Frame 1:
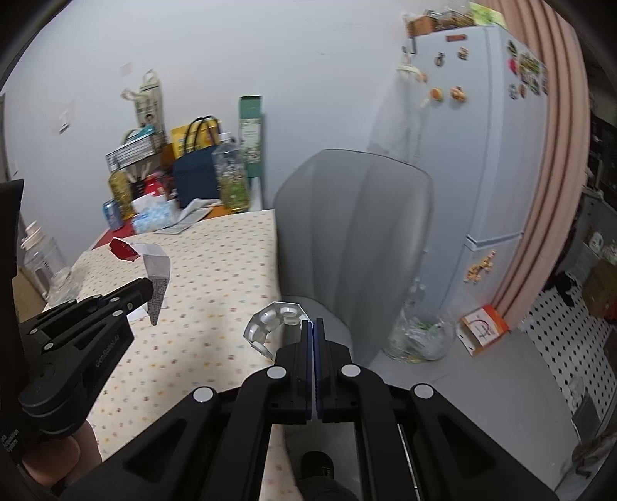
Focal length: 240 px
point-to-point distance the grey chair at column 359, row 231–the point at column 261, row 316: 48.7 cm
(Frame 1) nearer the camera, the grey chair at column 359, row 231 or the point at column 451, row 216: the grey chair at column 359, row 231
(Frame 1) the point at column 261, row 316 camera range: 12.7 cm
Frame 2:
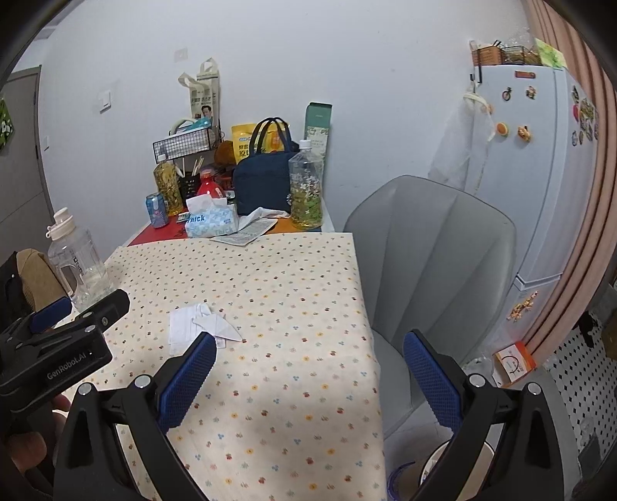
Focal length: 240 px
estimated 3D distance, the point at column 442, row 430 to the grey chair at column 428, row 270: 79.5 cm
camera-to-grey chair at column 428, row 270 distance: 54.3 cm
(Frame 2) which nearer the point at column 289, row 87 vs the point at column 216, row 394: the point at column 216, row 394
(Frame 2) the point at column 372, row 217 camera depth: 62.3 cm
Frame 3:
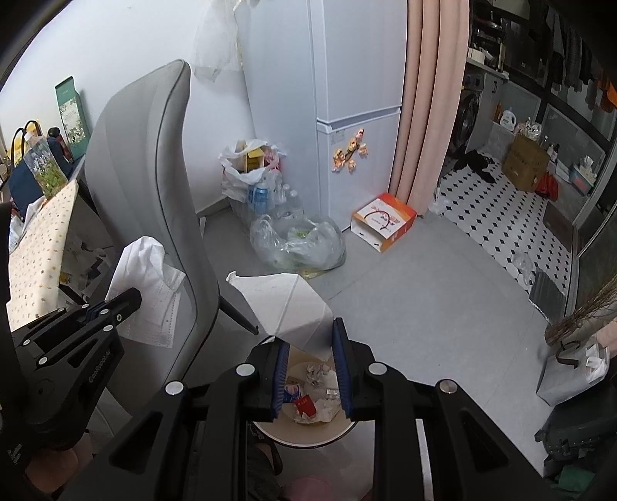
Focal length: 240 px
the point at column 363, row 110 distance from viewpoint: 69.6 cm
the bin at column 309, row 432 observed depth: 45.8 cm
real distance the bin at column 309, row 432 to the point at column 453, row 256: 104.1 cm
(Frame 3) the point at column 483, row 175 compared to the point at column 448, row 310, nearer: the point at column 448, row 310
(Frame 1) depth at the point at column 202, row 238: 54.5 cm
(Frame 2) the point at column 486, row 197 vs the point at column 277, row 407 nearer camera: the point at column 277, row 407
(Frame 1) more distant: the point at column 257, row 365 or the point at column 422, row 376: the point at column 422, row 376
